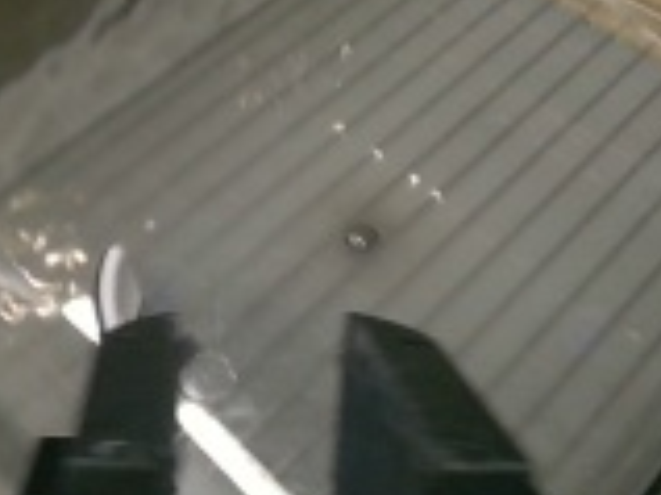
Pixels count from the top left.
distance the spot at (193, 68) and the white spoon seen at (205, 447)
11.3 cm

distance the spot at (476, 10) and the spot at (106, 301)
14.4 cm

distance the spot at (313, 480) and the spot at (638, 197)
11.5 cm

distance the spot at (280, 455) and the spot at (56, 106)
11.1 cm

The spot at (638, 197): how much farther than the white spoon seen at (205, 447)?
5.6 cm

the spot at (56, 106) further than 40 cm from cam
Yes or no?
no

